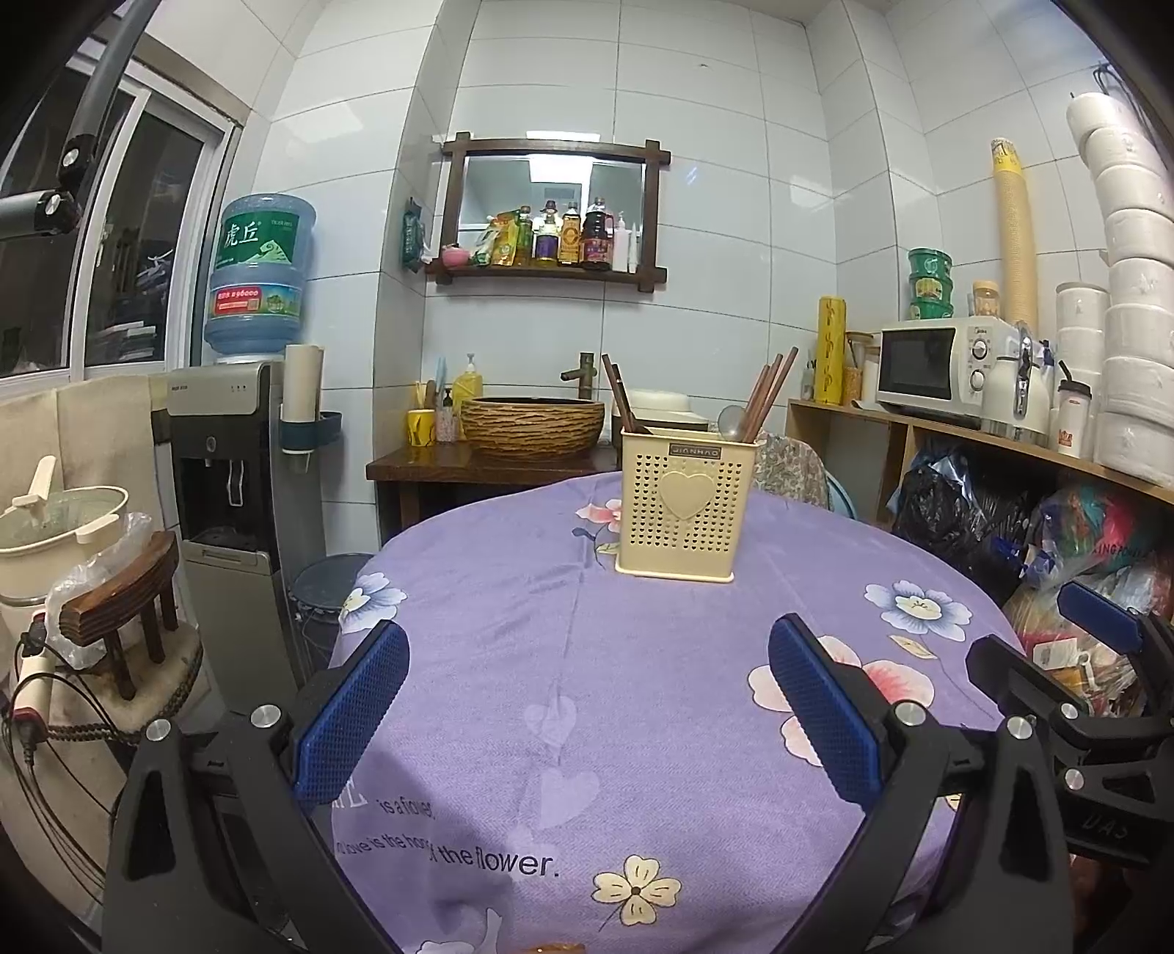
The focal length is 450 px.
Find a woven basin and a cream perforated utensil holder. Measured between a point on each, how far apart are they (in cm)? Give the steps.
Woven basin: pixel (532, 426), depth ≈ 103.0 cm
Cream perforated utensil holder: pixel (684, 505), depth ≈ 45.5 cm
Difference across the image ≈ 28.1 cm
Depth difference = 103.0 - 45.5 = 57.5 cm
Distance = √(difference across the image² + depth difference²) = √(28.1² + 57.5²) = 64.0 cm
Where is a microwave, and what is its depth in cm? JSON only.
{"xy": [938, 368], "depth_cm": 84.4}
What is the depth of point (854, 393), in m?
1.232
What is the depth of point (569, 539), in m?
0.569
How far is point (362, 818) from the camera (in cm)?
16.4
